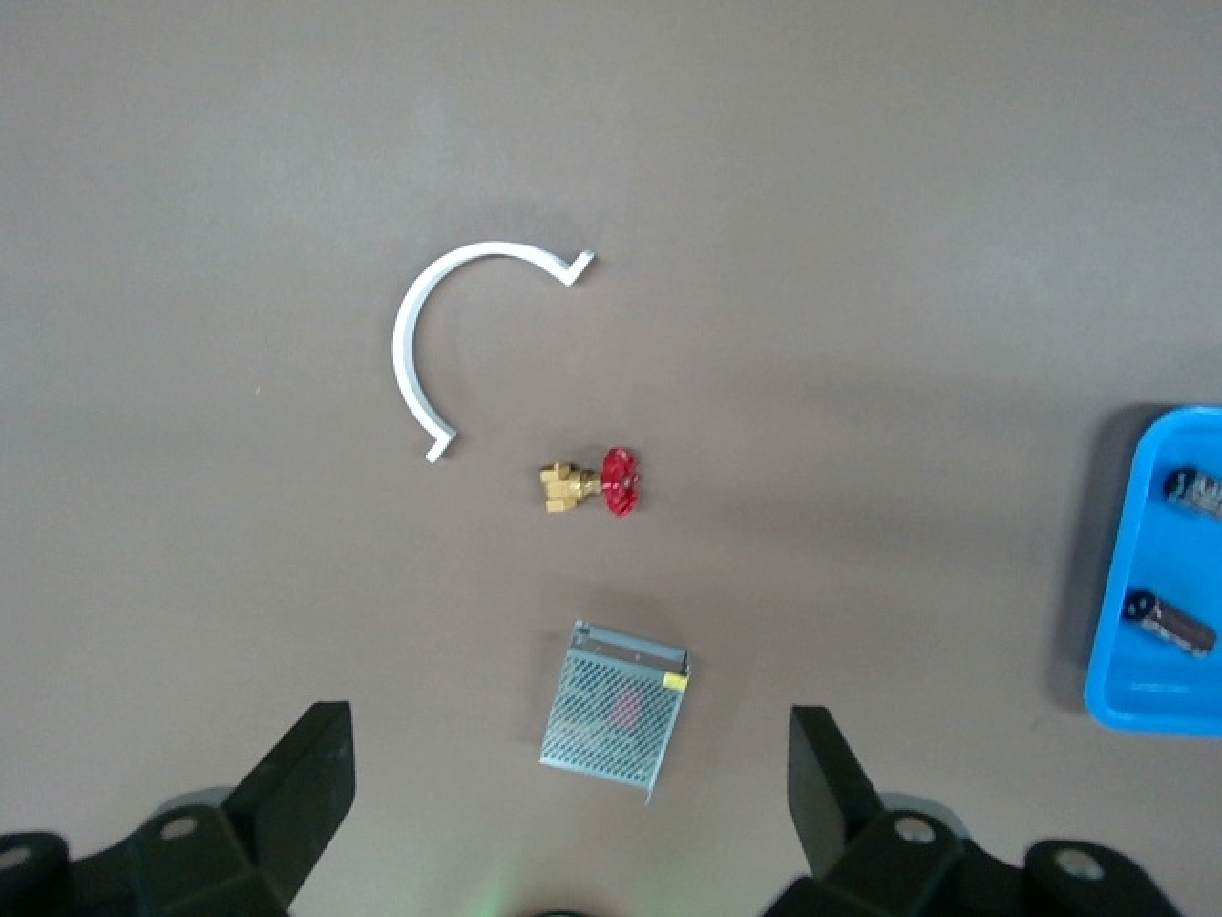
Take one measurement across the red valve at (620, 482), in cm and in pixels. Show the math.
Actual span ≈ 5.0 cm
Opposite edges: (620, 447), (620, 514)
Span in the image = 514 − 447 = 67 px
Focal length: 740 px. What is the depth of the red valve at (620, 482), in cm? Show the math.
Depth = focal length × actual span / span in the image = 740 × 5.0 / 67 = 55.2 cm
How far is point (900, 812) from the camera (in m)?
0.110
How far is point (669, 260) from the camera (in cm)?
55.3
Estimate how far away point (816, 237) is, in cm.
54.3
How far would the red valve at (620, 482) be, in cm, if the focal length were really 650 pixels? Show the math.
Depth = focal length × actual span / span in the image = 650 × 5.0 / 67 = 48.5 cm
